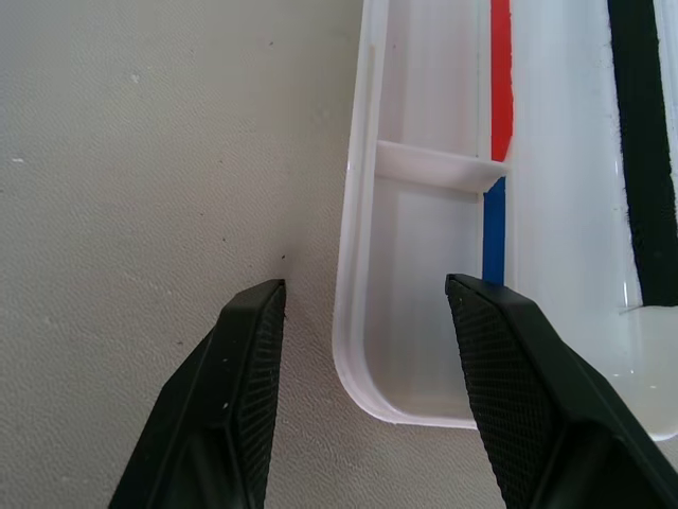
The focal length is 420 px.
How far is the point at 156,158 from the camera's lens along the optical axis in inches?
4.39

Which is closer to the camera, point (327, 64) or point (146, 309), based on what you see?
point (146, 309)

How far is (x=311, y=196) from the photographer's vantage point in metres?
0.115

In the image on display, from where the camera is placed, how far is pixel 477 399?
8.1cm

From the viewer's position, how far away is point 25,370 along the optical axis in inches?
3.59

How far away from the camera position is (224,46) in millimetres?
124

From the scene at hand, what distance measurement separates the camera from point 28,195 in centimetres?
10.3

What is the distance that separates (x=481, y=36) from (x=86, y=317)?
13.9 centimetres

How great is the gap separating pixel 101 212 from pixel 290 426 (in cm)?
7.0

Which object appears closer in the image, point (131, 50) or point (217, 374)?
point (217, 374)

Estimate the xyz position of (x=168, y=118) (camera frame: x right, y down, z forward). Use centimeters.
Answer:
(-4.5, -3.7, 11.5)

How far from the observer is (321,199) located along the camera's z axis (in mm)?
115

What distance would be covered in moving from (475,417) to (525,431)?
19mm

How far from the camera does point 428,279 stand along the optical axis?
113 millimetres

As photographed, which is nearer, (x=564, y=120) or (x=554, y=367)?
(x=554, y=367)

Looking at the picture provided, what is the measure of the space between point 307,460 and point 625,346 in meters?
0.090

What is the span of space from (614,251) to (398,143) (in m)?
0.069

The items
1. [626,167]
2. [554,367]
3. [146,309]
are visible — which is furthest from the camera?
[626,167]

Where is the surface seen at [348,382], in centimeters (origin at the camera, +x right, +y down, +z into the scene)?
(0.3, 2.8, 9.1)

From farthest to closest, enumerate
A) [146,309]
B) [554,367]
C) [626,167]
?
[626,167] → [146,309] → [554,367]

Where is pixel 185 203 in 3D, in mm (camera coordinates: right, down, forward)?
(-39, -13, 109)

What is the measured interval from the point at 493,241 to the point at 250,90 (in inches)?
3.19

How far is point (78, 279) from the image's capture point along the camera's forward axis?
0.325 feet
